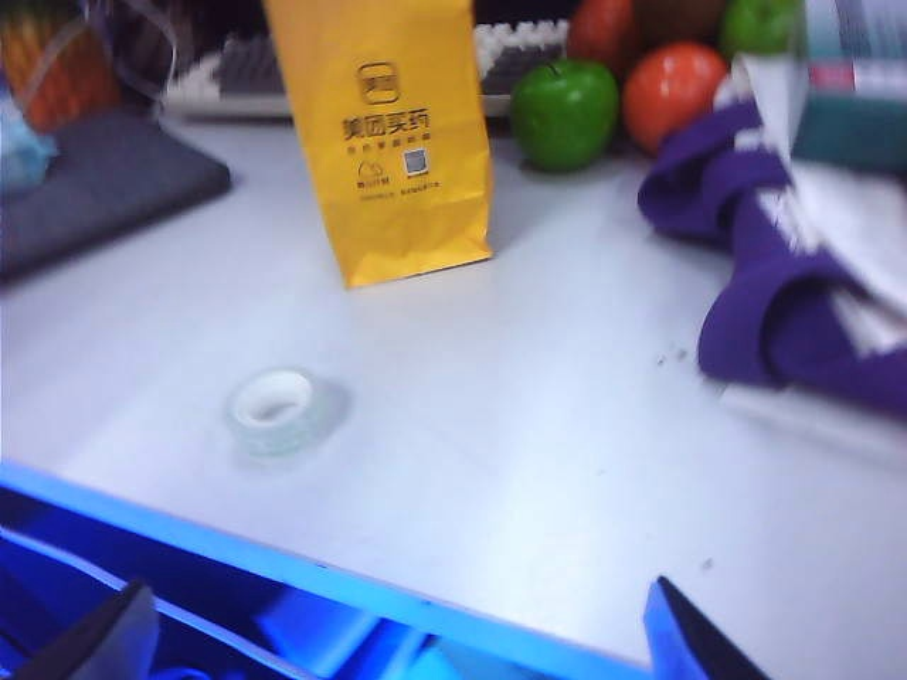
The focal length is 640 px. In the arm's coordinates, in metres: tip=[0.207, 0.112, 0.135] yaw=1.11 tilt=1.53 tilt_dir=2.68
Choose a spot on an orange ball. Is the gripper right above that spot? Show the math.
Orange ball: pixel (669, 91)
Where the gripper would land: below the image
Gap right in the image ≈ 0.138 m
Gap up in the image ≈ 0.403 m
Image right, in the arm's axes = (cos(yaw), sin(yaw)) = (cos(1.11), sin(1.11)) = (0.445, 0.896)
Image up, in the arm's axes = (-sin(yaw), cos(yaw)) = (-0.896, 0.445)
Move = gap right × image right + gap up × image up = 0.138 × (0.445, 0.896) + 0.403 × (-0.896, 0.445) = (-0.300, 0.303) m
Target = tip + move = (0.207, 0.112) + (-0.300, 0.303) = (-0.093, 0.415) m
Distance to move = √((-0.300)² + 0.303²) = 0.426 m
Lined up (within 0.02 m)? 0.426 ≥ 0.02, so no
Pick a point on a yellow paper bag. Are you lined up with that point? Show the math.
Yellow paper bag: pixel (379, 74)
Where the gripper would land: below the image
Gap right in the image ≈ -0.036 m
Gap up in the image ≈ 0.282 m
Image right, in the arm's axes = (cos(yaw), sin(yaw)) = (cos(1.11), sin(1.11)) = (0.445, 0.896)
Image up, in the arm's axes = (-sin(yaw), cos(yaw)) = (-0.896, 0.445)
Move = gap right × image right + gap up × image up = -0.036 × (0.445, 0.896) + 0.282 × (-0.896, 0.445) = (-0.269, 0.093) m
Target = tip + move = (0.207, 0.112) + (-0.269, 0.093) = (-0.062, 0.205) m
Distance to move = √((-0.269)² + 0.093²) = 0.285 m
Lined up (within 0.02 m)? 0.285 ≥ 0.02, so no
